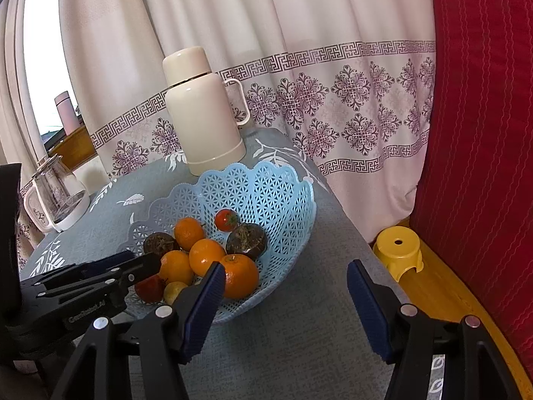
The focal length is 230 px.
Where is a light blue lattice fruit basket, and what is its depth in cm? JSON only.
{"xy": [268, 196], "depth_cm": 26.9}
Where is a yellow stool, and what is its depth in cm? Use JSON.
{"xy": [397, 247], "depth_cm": 90.3}
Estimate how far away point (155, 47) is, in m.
0.457
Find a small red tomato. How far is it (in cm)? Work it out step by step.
Pixel: (226, 219)
Edges: (214, 220), (239, 220)
Span in pixels = 239 - 214 = 25 px
Real span: about 2.9 cm
Distance = focal length * real span / span in pixels = 230 * 2.9 / 25 = 26.7 cm
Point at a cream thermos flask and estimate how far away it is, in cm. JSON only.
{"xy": [198, 106], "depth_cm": 36.8}
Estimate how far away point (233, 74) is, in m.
0.577
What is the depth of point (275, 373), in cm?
12.4
